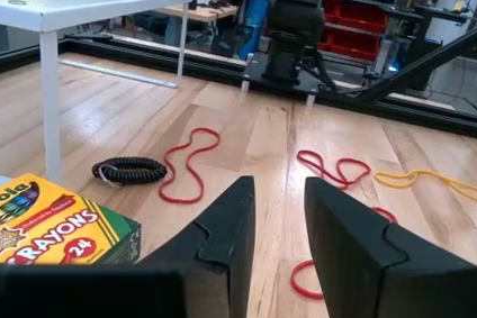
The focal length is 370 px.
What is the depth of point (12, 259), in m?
0.182
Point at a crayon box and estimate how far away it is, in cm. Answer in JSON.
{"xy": [28, 224], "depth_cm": 20.7}
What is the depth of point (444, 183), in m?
0.413
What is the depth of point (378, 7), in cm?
365.6
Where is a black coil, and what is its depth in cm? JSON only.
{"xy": [126, 170], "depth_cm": 30.2}
